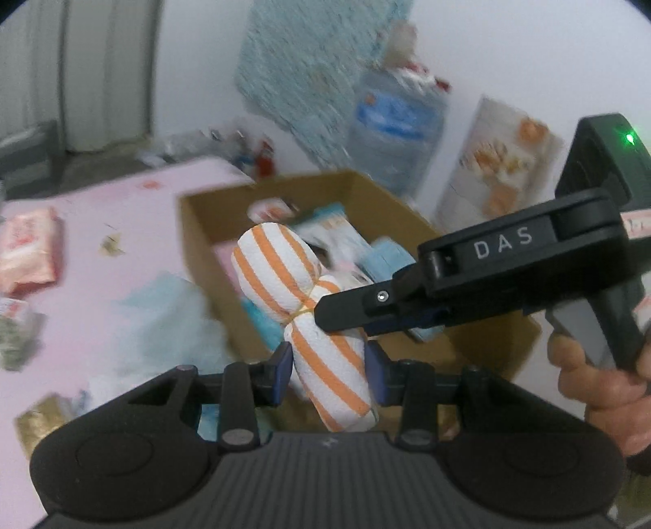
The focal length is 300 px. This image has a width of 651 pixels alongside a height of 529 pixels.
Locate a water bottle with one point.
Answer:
(395, 134)

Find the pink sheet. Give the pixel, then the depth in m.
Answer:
[102, 228], 0.420 m

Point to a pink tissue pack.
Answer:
[29,252]

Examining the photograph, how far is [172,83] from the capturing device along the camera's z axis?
1.517 m

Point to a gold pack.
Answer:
[37,419]

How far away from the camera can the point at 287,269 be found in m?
0.159

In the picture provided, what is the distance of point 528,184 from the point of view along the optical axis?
57.4 cm

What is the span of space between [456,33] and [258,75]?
49.17 inches

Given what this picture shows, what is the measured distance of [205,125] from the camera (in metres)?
1.845

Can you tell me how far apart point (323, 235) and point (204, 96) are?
1.906m

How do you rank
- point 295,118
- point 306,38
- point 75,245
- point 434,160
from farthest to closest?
1. point 295,118
2. point 306,38
3. point 434,160
4. point 75,245

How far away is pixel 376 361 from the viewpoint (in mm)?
116

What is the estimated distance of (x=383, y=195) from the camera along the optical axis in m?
0.467

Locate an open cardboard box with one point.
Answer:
(195, 220)

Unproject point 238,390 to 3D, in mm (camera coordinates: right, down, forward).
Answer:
(-27, 34, 83)

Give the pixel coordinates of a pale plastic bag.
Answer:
(163, 318)

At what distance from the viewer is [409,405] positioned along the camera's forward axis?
7.4 cm

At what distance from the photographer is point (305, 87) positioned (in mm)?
1246

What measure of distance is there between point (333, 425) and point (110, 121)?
248.8cm

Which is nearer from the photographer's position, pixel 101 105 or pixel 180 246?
pixel 180 246

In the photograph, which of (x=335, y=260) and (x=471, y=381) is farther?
(x=335, y=260)

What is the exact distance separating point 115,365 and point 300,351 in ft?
0.475

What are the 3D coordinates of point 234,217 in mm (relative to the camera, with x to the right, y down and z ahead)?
(-133, -83, 409)
